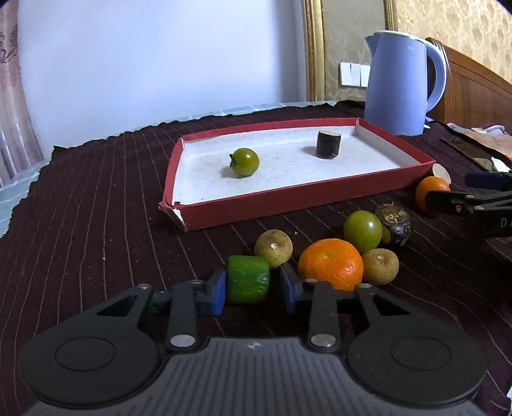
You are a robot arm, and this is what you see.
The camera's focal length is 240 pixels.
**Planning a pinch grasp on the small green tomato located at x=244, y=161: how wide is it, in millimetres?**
I'd estimate 35 millimetres.

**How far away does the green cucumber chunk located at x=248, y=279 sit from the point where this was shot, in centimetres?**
About 13.2 centimetres.

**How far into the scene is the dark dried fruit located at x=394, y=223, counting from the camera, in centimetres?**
Around 17.3 centimetres.

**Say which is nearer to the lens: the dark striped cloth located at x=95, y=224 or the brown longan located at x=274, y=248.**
Should be the brown longan.

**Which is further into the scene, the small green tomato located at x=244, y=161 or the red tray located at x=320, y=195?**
The small green tomato is farther.

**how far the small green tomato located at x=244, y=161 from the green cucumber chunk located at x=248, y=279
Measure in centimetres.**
It's about 17.1 centimetres.

